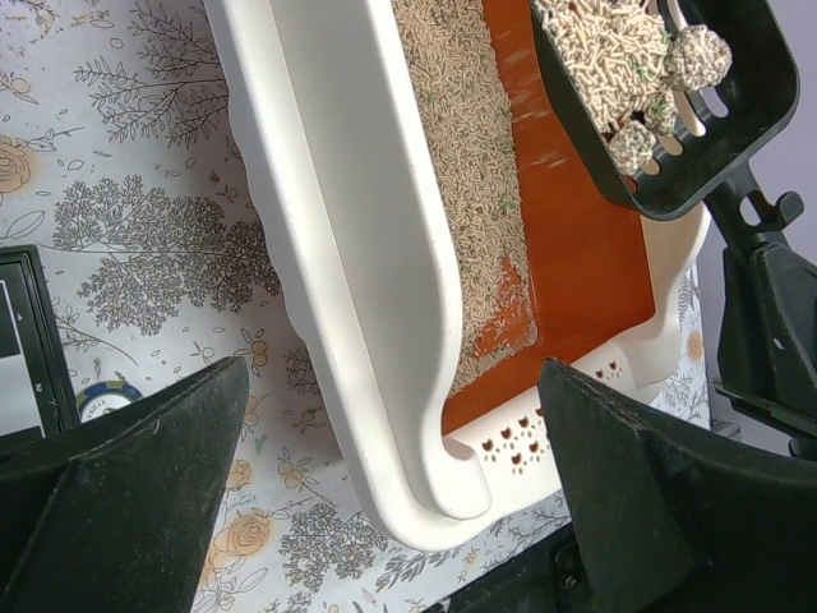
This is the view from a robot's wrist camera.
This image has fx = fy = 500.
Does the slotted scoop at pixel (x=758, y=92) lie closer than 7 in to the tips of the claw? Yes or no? no
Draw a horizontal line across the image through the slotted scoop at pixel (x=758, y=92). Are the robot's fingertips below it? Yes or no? yes
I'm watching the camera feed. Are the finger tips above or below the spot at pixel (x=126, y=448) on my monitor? above
